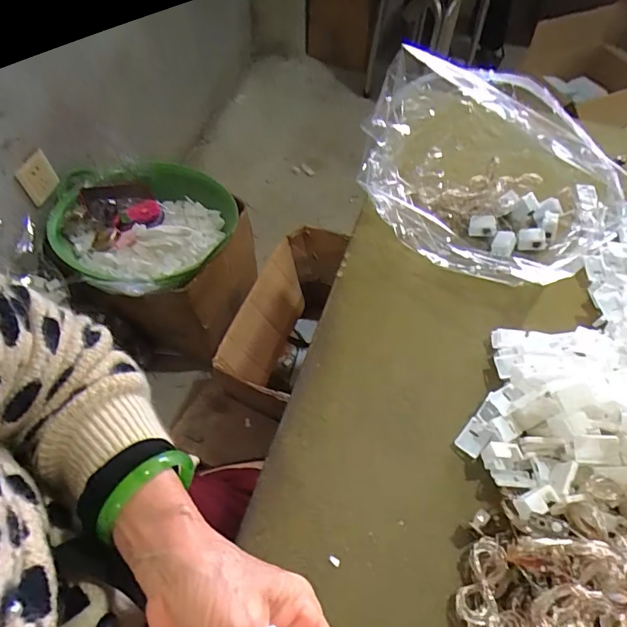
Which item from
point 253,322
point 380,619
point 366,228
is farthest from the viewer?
point 253,322

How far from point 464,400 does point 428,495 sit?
3.44 inches

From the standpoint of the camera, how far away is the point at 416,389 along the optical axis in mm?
396

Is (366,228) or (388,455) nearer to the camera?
(388,455)

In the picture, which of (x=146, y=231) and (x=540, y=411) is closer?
(x=540, y=411)

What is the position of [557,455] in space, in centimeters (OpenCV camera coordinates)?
(18.4, 10.7, 34.3)

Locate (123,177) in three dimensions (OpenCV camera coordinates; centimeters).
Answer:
(-46.9, -33.5, 111.9)

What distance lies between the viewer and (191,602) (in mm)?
244

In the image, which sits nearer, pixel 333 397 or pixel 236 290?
pixel 333 397

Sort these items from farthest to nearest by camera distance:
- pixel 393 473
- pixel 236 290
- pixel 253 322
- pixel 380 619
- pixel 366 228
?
pixel 236 290 > pixel 253 322 > pixel 366 228 > pixel 393 473 > pixel 380 619

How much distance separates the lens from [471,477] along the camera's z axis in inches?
13.66

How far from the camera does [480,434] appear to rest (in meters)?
0.358

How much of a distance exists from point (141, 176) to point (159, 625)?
3.511 ft

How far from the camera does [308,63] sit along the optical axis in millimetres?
1692

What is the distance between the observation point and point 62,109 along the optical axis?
1.027m

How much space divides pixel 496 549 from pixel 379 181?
360 millimetres

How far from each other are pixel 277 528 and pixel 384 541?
0.251 feet

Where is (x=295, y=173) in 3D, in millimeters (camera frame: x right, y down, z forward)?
(-64, -489, 1589)

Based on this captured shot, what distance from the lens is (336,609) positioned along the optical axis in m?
0.300

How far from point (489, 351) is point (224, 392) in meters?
0.603

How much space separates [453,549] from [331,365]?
167 millimetres

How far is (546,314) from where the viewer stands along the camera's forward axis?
441mm

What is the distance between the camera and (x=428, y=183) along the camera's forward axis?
518 mm
